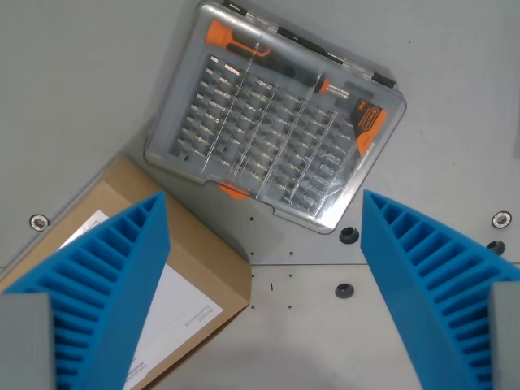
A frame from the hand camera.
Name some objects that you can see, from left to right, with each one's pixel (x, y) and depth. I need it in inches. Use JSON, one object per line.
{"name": "brown cardboard box", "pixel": [197, 254], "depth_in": 15.3}
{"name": "screwdriver bit set case", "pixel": [253, 110], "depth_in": 14.9}

